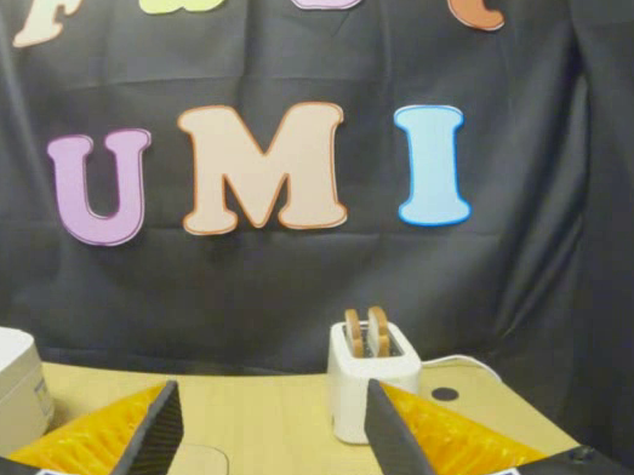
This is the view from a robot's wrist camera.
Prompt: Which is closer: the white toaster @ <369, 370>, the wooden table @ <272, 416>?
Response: white toaster

